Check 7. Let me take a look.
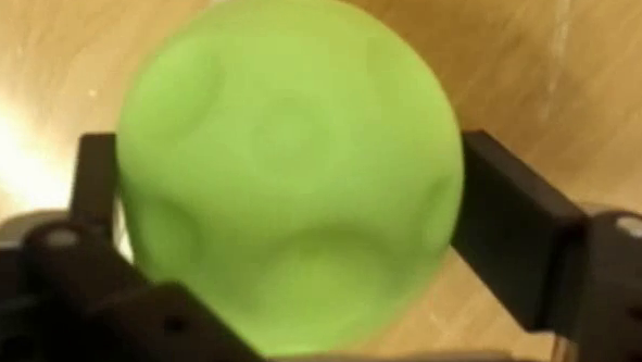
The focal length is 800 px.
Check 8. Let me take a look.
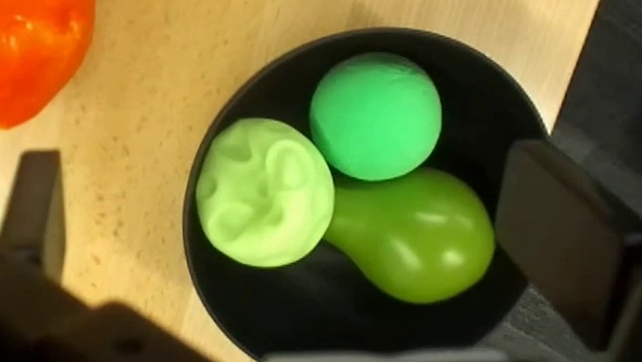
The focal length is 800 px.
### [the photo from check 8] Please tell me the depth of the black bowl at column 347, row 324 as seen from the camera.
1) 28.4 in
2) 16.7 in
2

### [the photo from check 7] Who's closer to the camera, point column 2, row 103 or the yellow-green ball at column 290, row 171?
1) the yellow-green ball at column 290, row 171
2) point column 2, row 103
1

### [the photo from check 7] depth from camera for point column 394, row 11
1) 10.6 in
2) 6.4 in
2

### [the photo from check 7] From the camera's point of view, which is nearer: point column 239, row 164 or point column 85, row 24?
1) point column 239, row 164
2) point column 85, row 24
1

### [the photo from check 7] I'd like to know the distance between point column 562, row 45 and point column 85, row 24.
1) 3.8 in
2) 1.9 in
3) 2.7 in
1

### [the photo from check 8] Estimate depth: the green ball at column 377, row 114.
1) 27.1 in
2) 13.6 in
2

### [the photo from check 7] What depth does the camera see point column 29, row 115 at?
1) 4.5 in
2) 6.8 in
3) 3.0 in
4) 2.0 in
2

